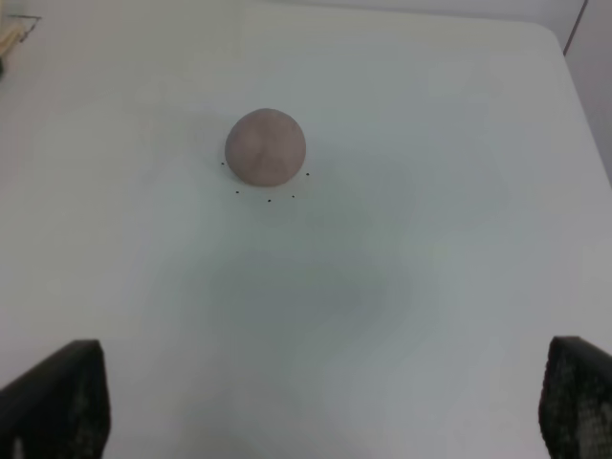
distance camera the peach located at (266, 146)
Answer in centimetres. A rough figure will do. 46 cm.
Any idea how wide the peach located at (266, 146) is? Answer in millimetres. 67 mm.
